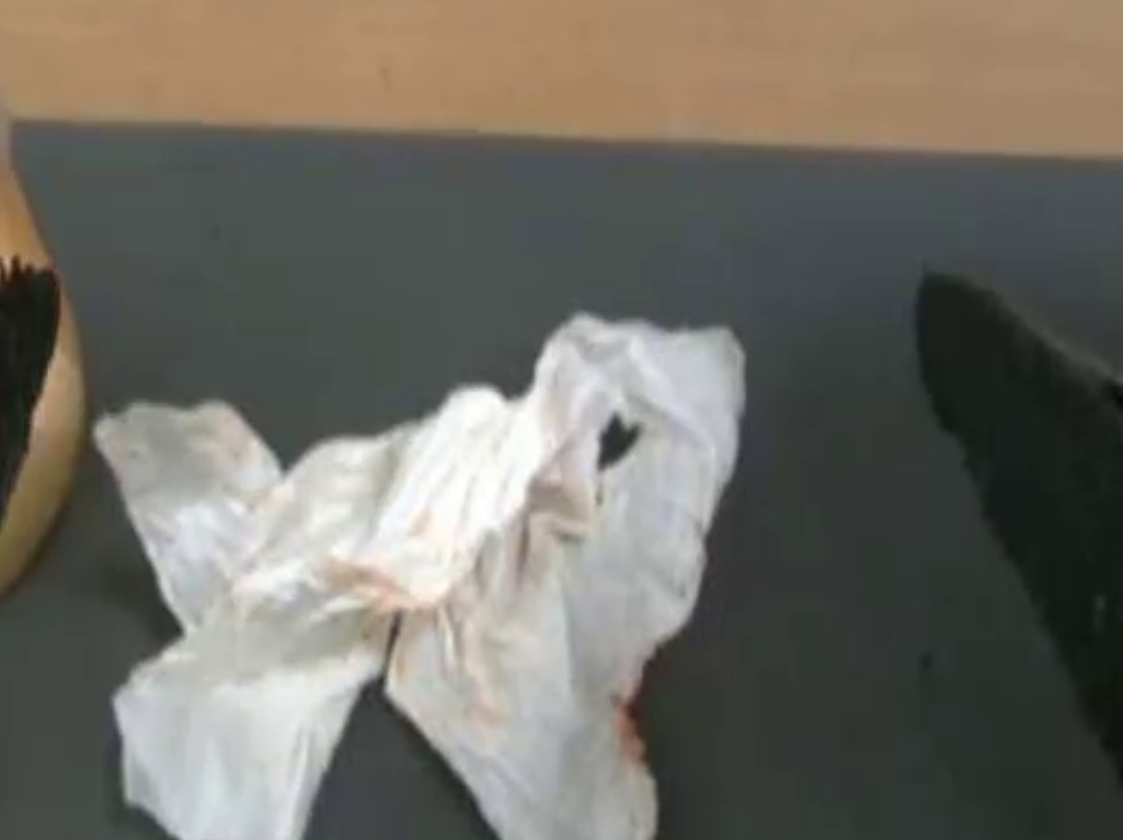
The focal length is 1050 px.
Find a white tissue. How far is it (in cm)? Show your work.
Location: (529, 576)
Opposite edges: (138, 531), (664, 639)
Apparent size = sqrt((664 - 138)**2 + (639 - 531)**2) = 537 px
Real size ~ 10.4 cm
Depth = focal length * real size / apparent size = 1050 * 10.4 / 537 = 20.3 cm
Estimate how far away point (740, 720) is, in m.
0.20
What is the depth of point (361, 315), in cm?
27.4
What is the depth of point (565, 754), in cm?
19.3
